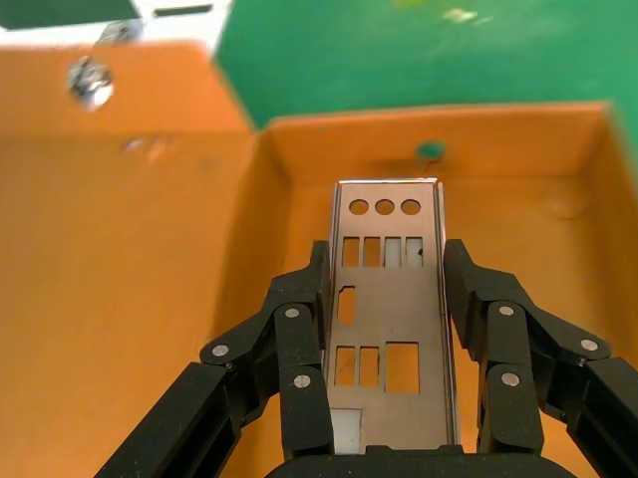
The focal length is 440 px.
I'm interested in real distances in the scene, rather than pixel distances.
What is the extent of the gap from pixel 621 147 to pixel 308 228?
0.591ft

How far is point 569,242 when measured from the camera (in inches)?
9.13

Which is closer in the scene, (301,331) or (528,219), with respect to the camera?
(301,331)

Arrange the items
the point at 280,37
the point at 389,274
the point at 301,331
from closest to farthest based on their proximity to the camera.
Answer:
the point at 301,331 → the point at 389,274 → the point at 280,37

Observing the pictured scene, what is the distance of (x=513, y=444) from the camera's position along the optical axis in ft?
0.242

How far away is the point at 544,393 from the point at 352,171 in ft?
0.613

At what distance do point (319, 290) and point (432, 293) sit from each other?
0.049 metres

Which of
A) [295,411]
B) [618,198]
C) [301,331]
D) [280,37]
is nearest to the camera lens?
[295,411]

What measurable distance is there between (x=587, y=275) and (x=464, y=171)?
9.1 cm

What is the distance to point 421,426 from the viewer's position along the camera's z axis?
0.438 feet

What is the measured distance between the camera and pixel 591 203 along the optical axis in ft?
0.771

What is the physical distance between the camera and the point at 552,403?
106mm

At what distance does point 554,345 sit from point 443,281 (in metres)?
0.058

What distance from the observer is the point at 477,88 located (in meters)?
0.303

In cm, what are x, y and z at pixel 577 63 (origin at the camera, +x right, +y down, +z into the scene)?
(18.7, -12.8, 29.7)

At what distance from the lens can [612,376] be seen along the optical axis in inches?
3.43

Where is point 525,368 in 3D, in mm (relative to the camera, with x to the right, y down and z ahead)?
(45, 28, 90)

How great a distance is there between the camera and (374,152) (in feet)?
0.837

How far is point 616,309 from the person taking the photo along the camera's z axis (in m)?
0.208

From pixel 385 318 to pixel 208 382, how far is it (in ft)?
0.249

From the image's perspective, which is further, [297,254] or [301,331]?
[297,254]

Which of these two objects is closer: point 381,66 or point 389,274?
point 389,274

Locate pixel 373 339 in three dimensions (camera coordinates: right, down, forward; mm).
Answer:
(19, 35, 151)
